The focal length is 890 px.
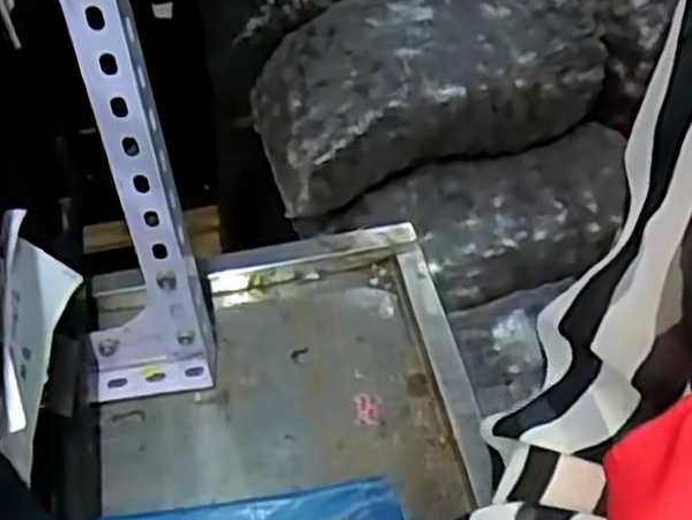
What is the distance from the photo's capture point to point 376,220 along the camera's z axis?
137.4 cm

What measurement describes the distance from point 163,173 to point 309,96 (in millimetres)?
840

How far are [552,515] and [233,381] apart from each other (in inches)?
11.15

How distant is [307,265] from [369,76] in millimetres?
728

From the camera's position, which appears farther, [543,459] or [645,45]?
[645,45]

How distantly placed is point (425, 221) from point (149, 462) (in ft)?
2.813

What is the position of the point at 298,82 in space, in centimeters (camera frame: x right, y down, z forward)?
(-7.1, -26.6, 132.8)

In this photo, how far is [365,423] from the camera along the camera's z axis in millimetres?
546

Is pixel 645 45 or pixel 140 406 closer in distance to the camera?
pixel 140 406

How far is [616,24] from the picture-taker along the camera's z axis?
1.371 metres

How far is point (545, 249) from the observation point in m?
1.330

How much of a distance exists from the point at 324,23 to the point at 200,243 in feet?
1.515

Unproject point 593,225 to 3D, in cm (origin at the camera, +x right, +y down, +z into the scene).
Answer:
(36.8, -5.1, 132.6)

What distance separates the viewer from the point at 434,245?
1.321 meters

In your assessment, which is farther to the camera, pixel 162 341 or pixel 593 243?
pixel 593 243

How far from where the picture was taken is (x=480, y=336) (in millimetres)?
1207

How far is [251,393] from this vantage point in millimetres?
560

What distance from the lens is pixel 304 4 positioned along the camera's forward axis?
1.553 meters

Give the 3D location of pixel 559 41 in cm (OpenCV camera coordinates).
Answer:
(31.7, -32.5, 132.0)

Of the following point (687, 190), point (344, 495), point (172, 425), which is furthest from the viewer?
point (172, 425)

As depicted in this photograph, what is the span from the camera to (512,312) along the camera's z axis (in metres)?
1.229

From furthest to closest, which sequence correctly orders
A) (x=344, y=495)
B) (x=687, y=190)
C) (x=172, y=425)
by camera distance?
(x=172, y=425) → (x=344, y=495) → (x=687, y=190)

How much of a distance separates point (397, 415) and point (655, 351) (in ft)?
0.879
